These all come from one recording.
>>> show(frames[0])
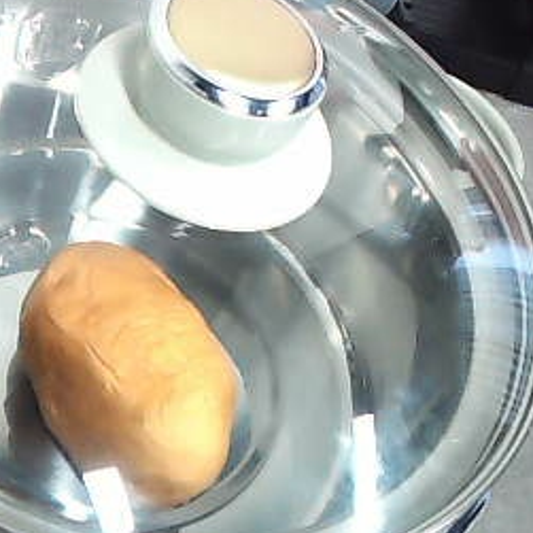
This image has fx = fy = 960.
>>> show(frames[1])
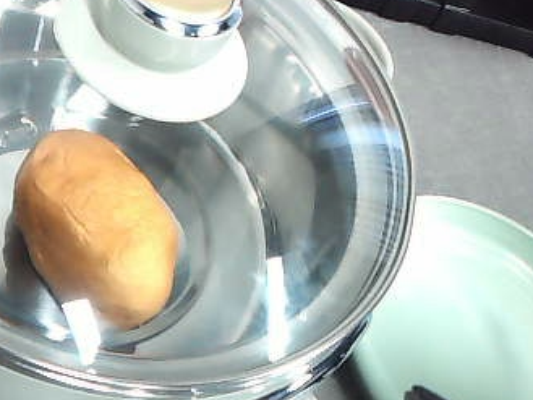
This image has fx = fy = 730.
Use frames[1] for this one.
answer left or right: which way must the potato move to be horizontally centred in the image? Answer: Right.
